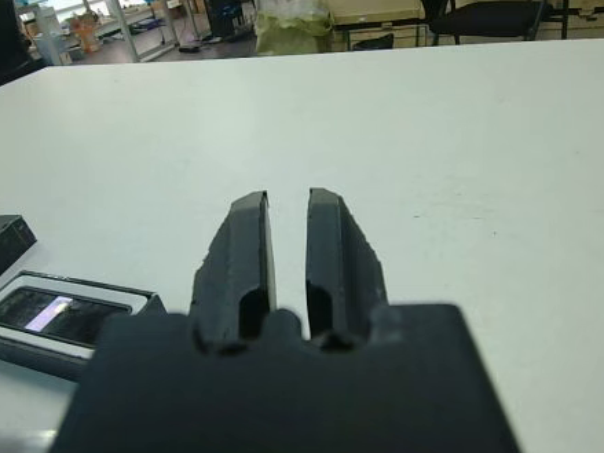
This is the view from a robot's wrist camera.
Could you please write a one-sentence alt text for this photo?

A dark two-fingered gripper points across a mostly empty white table in a cluttered room.

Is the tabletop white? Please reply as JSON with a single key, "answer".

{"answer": "yes"}

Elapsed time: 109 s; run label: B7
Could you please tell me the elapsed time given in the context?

109 s

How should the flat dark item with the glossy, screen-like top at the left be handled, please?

Gently, without pressing on the glossy top.

camera to the box located at [4, 339] longer than camera to pixel [273, 209]? Write 1 for yes and 0 for no.

0

